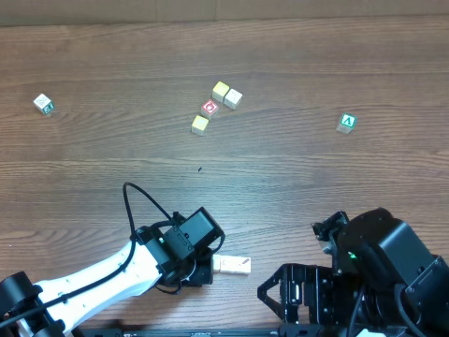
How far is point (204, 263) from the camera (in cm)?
75.4
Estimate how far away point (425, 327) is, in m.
0.38
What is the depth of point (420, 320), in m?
0.39
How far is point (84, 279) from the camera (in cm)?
49.2
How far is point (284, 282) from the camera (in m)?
0.50
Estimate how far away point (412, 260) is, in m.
0.39
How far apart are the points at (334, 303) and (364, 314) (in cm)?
3.6
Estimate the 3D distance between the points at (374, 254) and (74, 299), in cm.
31.1
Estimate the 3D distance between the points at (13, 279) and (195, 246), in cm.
30.5
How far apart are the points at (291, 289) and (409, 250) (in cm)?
14.6
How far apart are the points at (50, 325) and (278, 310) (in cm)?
26.3
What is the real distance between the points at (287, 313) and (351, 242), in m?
0.13
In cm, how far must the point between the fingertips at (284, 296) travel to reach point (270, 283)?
6.8
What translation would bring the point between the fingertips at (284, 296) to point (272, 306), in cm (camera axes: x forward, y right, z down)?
-6.3, -3.2, -0.6
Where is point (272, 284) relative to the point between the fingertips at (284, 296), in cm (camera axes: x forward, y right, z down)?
-5.7, -3.0, -3.2
